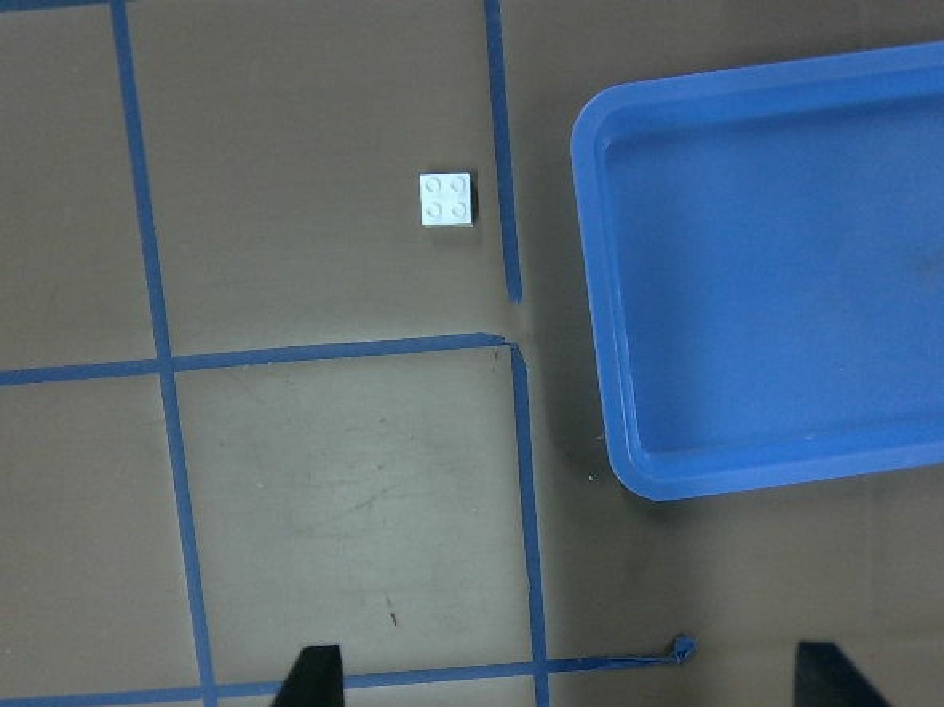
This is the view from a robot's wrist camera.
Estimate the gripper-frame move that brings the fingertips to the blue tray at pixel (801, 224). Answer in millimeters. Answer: 177 right / 127 up / 355 forward
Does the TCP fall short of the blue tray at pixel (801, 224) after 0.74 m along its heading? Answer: No.
